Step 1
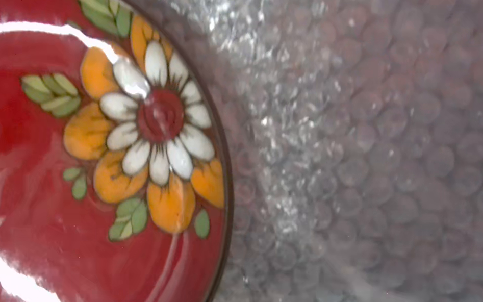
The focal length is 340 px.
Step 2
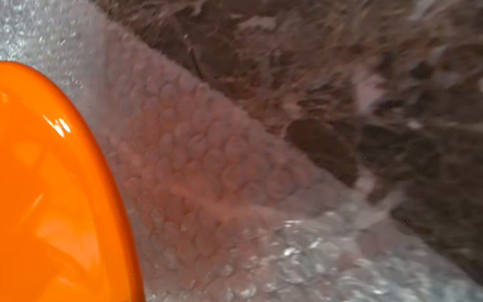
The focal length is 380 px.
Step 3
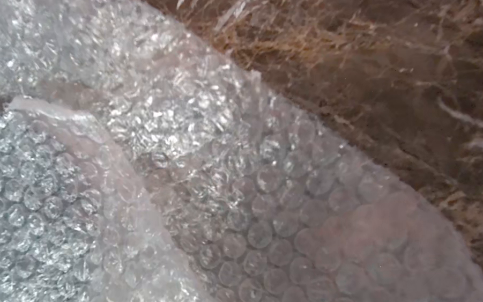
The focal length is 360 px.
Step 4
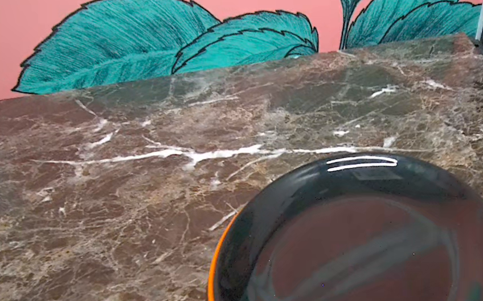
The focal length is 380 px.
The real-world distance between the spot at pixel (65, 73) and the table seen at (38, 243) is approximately 0.250 m.
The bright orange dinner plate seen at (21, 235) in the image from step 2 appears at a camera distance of 0.142 m.
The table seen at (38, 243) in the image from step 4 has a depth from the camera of 0.301 m.
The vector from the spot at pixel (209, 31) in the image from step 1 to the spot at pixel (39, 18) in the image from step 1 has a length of 0.066 m.
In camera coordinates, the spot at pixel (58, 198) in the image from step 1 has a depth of 0.128 m.
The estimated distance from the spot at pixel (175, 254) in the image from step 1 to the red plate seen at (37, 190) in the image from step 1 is 0.064 m.
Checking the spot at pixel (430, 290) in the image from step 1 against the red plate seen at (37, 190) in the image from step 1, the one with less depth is the red plate seen at (37, 190) in the image from step 1.
